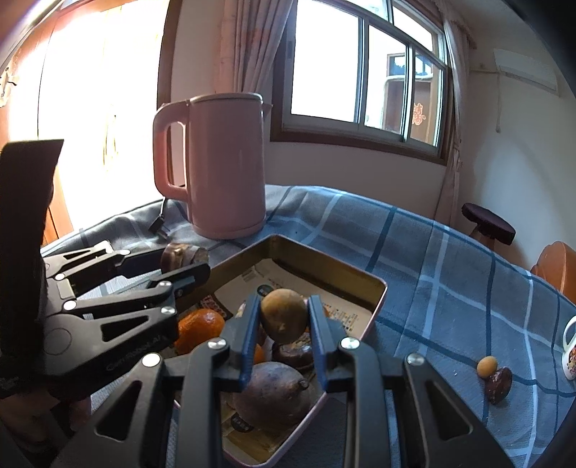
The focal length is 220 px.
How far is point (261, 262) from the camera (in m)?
0.27
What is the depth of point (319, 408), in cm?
10.4
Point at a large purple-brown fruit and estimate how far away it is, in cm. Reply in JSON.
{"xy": [274, 392], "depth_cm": 10.8}
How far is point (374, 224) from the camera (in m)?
0.34
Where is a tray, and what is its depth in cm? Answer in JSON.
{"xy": [324, 259], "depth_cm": 24.3}
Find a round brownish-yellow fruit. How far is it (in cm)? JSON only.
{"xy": [283, 319], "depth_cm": 10.4}
